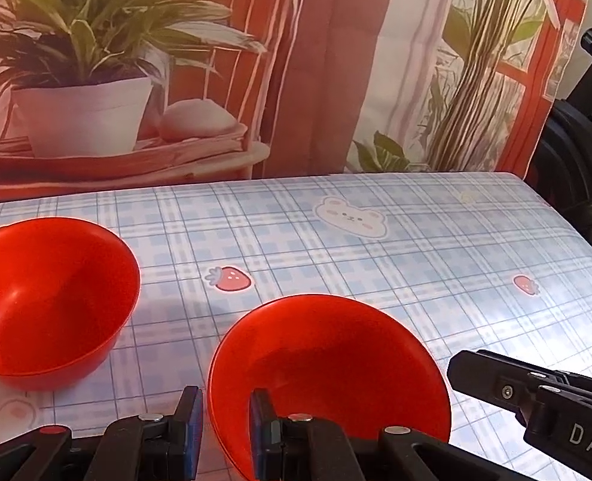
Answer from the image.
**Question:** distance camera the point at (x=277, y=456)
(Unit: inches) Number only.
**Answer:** 3.7

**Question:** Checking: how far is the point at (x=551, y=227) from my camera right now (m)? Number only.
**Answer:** 0.445

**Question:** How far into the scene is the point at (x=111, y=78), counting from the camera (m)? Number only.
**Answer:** 0.369

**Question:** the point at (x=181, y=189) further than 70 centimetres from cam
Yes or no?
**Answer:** No

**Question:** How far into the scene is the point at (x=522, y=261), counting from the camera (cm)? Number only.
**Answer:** 37.7

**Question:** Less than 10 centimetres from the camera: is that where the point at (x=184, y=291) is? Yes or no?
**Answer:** No

